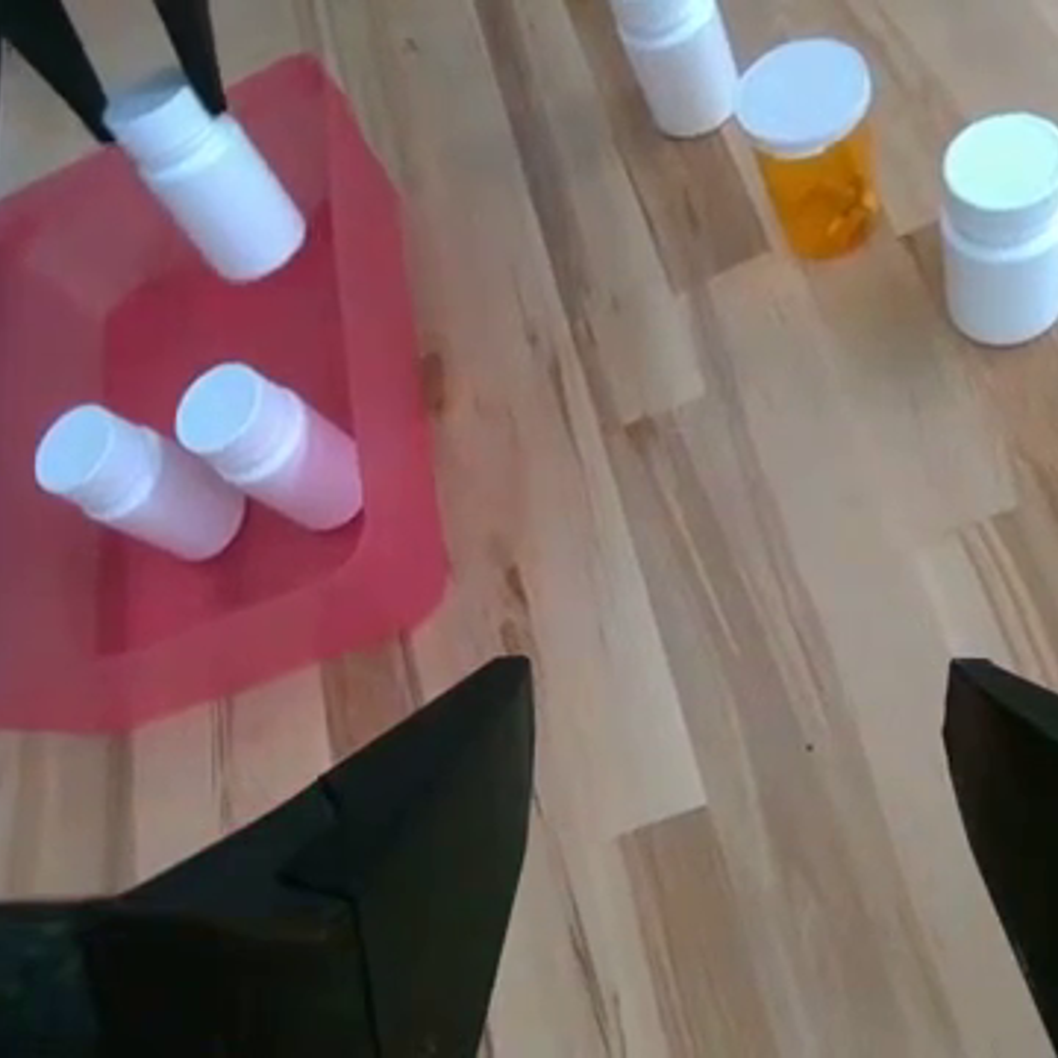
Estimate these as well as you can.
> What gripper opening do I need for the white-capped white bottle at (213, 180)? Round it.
4 cm
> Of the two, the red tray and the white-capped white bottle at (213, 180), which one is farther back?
the red tray
